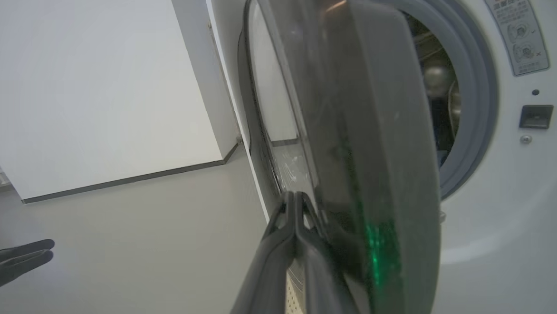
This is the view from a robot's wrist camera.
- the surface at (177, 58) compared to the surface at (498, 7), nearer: the surface at (498, 7)
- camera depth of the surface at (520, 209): 216 millimetres
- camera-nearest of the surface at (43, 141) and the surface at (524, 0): the surface at (524, 0)
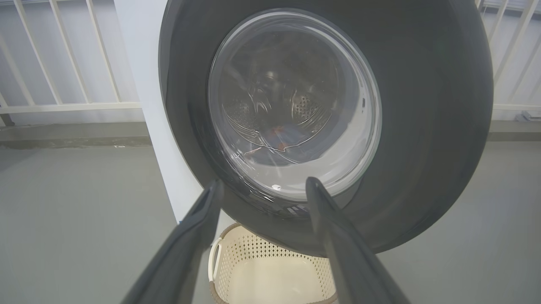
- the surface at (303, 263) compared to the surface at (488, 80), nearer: the surface at (488, 80)
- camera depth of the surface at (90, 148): 1136 millimetres
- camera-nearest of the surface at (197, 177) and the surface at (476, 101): the surface at (476, 101)
